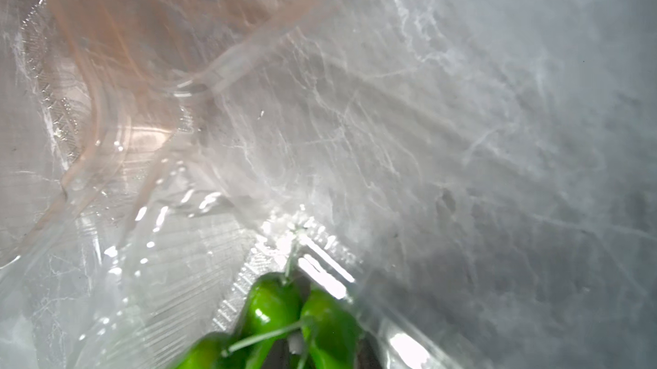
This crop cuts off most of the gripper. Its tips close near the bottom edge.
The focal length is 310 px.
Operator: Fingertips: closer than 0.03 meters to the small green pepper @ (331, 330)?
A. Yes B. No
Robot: A
